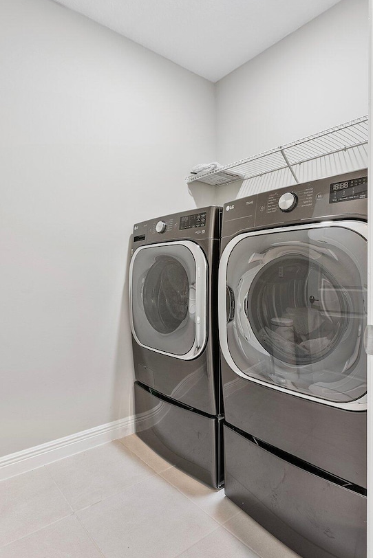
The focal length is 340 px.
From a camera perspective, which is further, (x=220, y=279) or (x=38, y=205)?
(x=38, y=205)

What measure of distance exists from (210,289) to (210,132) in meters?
1.59

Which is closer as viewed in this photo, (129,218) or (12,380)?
(12,380)

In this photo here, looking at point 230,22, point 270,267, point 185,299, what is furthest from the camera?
point 230,22

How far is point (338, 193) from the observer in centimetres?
111

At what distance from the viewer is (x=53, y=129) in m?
1.81

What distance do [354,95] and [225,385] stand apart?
5.36 ft

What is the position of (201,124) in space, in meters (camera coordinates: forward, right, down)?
(2.54, 0.11, -1.17)

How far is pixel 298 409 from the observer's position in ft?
4.05

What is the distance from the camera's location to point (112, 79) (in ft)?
6.71

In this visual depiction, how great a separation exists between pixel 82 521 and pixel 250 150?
2.26 meters

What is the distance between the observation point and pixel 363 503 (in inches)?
42.7

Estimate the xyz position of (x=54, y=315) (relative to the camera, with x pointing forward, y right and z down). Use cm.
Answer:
(184, -71, 20)

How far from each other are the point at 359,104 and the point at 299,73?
1.59 ft

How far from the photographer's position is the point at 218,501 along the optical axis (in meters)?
1.54

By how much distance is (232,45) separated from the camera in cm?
221

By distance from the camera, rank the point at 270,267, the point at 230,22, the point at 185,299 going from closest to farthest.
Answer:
1. the point at 270,267
2. the point at 185,299
3. the point at 230,22

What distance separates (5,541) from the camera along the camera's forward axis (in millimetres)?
1316

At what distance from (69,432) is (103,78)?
206 cm

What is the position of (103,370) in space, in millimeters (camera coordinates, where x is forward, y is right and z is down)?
(2036, -488, 532)

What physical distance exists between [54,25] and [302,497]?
8.18 ft

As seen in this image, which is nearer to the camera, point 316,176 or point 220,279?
point 220,279

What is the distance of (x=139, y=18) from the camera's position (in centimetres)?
196
